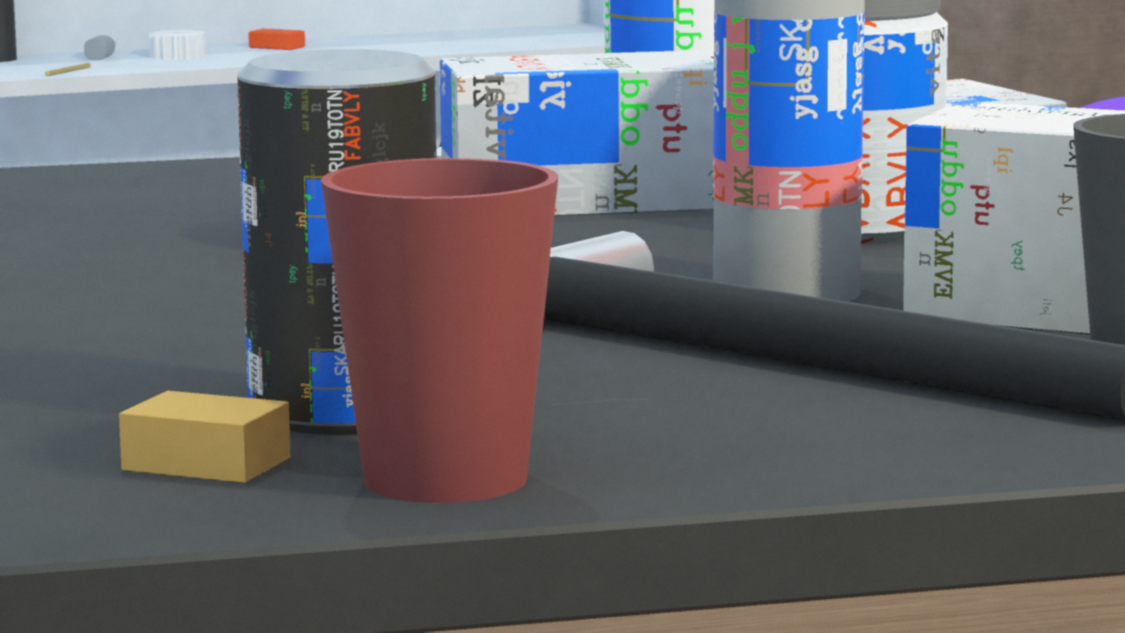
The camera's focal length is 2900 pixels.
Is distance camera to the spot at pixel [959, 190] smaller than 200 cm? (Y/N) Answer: Y
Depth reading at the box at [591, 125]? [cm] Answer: Approximately 135.0 cm
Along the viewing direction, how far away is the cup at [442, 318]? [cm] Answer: Approximately 87.0 cm
